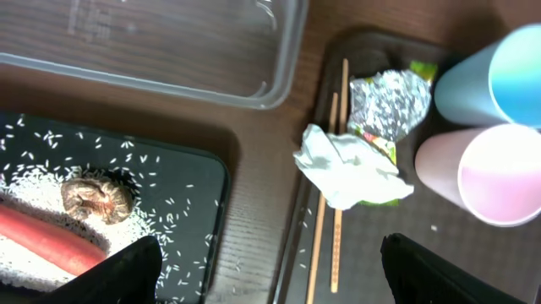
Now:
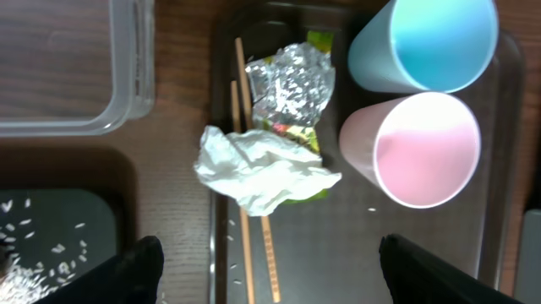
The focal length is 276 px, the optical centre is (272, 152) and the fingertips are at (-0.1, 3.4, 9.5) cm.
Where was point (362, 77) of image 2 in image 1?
[446, 107]
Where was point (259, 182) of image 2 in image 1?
[347, 178]
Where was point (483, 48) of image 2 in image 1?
out of view
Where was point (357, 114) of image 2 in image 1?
[437, 138]
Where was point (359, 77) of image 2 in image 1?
[443, 107]
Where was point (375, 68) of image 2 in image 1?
[464, 100]
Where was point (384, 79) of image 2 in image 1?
[470, 111]
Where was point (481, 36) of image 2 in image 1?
out of view
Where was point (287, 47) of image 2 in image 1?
[385, 72]
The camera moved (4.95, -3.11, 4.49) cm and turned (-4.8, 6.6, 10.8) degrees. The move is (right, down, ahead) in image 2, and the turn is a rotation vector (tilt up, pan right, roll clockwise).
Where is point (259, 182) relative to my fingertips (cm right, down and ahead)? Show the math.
Match in image 1: (347, 178)
Lens distortion: small
Corrected for the turn = (347, 178) rotated by (4.8, -6.6, -10.8) degrees = (315, 143)
Shift in x = 315 - 259 = 56 px
Pixels from centre = 315 - 272 = 43 px
Depth = (focal length * move right - pixels from centre * move ahead) / shift = (276 * 4.95 - 43 * 4.49) / 56 = (1366.2 - 193.07) / 56 = 1173.13 / 56 = 20.9 cm
Right of the camera = (x - centre x) * depth / focal length = (259 - 272) * 20.9 / 276 = -1.0 cm
Down from the camera = (y - centre y) * depth / focal length = (182 - 152) * 20.9 / 276 = 2.3 cm
Offset = (right, down, depth) - fingertips = (-1.0, 2.3, 20.9) - (-0.1, 3.4, 9.5) = (-0.9, -1.1, 11.4) cm
Would the fingertips close on that exact spot? no
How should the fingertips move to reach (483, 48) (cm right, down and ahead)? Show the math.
Match in image 1: out of view, so can't triangulate
Depth by eye: about 18.2 cm
Right of the camera: about 14.1 cm
Down from the camera: about -7.0 cm
Offset = (right, down, depth) - fingertips = (14.1, -7.0, 18.2) - (-0.1, 3.4, 9.5) = (14.2, -10.4, 8.7) cm
Would the fingertips close on that exact spot? no
